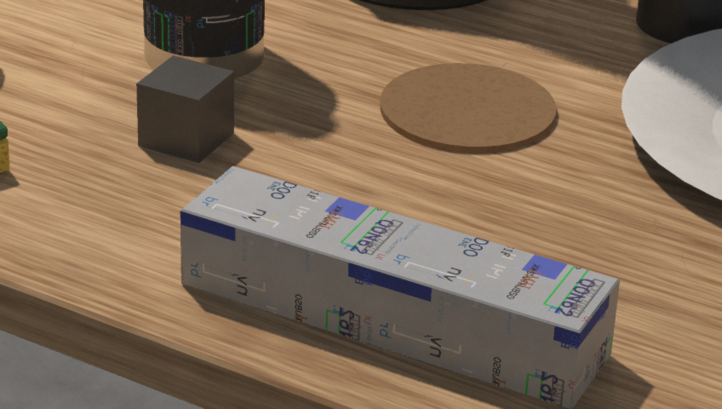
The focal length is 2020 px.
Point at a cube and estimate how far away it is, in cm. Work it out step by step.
Pixel: (186, 108)
Endpoints: (185, 59), (185, 158)
Span in pixels = 158 - 59 = 99 px
Physical span ≈ 5.3 cm
Distance = focal length · physical span / span in pixels = 2020 · 5.3 / 99 = 108.1 cm
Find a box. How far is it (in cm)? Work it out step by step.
Pixel: (401, 285)
Endpoints: (180, 222), (611, 349)
Span in pixels = √((611 - 180)² + (349 - 222)²) = 449 px
Physical span ≈ 20.0 cm
Distance = focal length · physical span / span in pixels = 2020 · 20.0 / 449 = 90.0 cm
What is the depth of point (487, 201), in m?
0.997
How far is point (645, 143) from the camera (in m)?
1.023
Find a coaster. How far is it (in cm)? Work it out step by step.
Pixel: (467, 108)
Endpoints: (381, 108), (555, 108)
Span in pixels = 555 - 381 = 174 px
Physical span ≈ 9.3 cm
Distance = focal length · physical span / span in pixels = 2020 · 9.3 / 174 = 108.0 cm
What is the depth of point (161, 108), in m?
1.015
